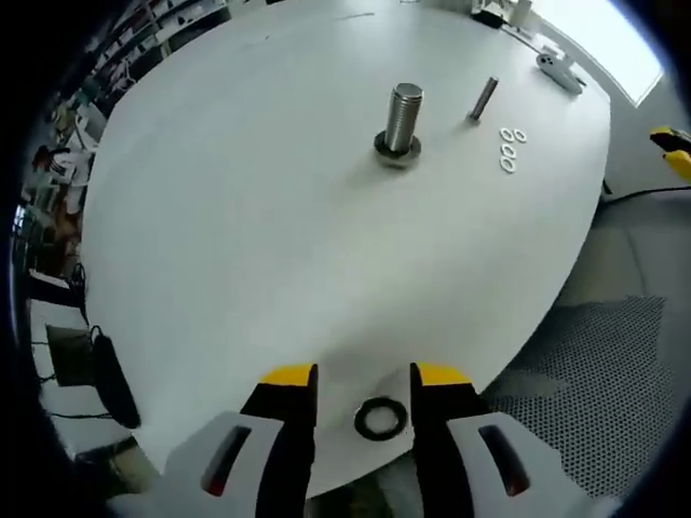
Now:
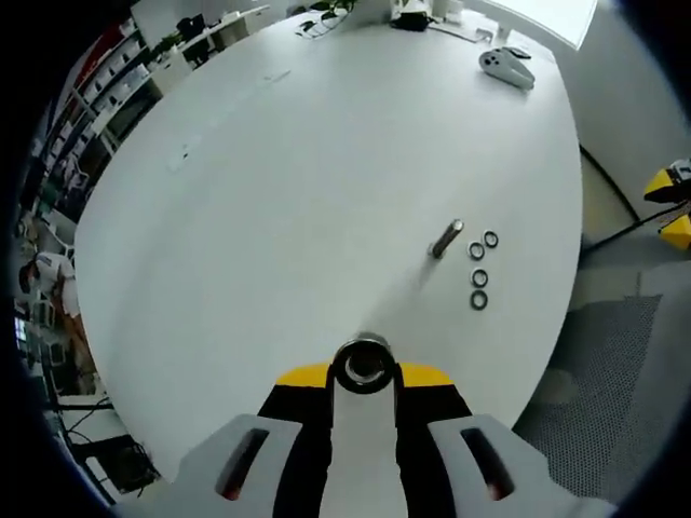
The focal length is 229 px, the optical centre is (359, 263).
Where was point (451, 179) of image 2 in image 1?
[492, 95]
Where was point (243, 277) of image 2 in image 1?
[294, 92]
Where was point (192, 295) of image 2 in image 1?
[234, 104]
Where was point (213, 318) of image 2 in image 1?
[246, 117]
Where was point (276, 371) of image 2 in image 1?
[289, 155]
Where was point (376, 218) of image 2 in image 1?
[426, 87]
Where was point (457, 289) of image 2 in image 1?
[488, 148]
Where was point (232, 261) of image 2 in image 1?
[289, 84]
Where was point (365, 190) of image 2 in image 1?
[421, 74]
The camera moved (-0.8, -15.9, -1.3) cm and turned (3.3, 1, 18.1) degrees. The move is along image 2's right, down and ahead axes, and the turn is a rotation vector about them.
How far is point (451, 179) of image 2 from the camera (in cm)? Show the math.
In image 1: (492, 95)
Lens distortion: too large to triangulate
Depth by eye ≈ 23.0 cm
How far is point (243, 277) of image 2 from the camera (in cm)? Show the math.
In image 1: (294, 92)
Lens distortion: too large to triangulate
Depth by eye ≈ 21.3 cm
